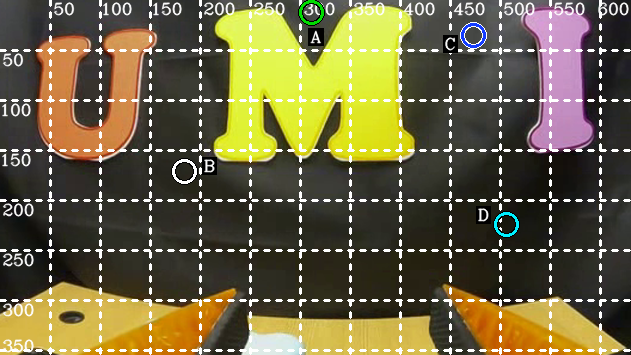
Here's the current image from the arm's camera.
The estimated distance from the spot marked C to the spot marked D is 395 millimeters.
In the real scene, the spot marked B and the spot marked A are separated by 386 millimeters, point to point.
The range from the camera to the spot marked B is 650 millimeters.
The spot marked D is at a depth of 633 millimeters.
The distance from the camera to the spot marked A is 605 millimeters.
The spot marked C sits 593 millimeters from the camera.
